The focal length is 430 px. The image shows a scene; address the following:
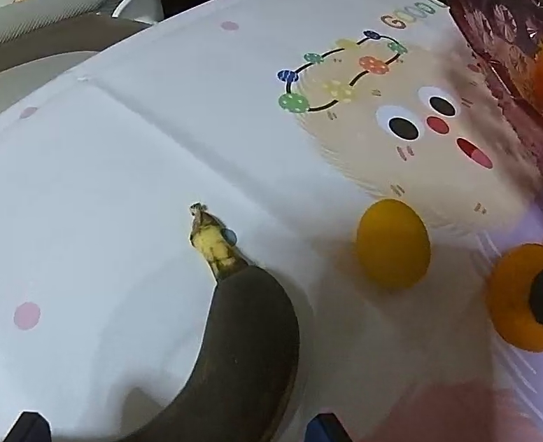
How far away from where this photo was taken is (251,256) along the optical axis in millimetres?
181

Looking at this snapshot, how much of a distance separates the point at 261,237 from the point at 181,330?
0.054m

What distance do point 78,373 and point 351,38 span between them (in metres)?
0.277

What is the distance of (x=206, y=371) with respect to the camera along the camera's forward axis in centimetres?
12.8

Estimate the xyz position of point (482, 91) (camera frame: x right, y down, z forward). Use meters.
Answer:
(0.157, -0.100, 0.281)

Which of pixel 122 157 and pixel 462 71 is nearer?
pixel 122 157

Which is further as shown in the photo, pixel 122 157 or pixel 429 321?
pixel 122 157

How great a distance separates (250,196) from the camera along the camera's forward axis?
200 mm

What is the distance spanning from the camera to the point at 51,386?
140 mm

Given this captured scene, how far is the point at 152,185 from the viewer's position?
199 millimetres

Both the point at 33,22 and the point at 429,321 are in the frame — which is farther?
the point at 33,22

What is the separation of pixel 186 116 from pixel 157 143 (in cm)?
2.5

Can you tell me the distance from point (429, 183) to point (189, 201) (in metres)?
0.124

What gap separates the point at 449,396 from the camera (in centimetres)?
15.6

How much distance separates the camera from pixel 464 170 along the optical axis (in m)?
0.228

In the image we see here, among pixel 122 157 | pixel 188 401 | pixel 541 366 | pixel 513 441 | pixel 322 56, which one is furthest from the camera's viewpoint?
pixel 322 56

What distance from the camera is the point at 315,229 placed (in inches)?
7.60

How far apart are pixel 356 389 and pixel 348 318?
0.096ft

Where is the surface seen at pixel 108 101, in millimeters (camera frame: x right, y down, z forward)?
(-90, -73, 233)

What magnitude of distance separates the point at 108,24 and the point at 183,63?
15.9cm

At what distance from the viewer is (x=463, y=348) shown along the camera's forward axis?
0.168 meters

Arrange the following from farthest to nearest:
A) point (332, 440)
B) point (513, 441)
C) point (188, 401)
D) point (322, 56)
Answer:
1. point (322, 56)
2. point (513, 441)
3. point (188, 401)
4. point (332, 440)

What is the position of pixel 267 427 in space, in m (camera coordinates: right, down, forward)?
(0.001, 0.062, 0.121)
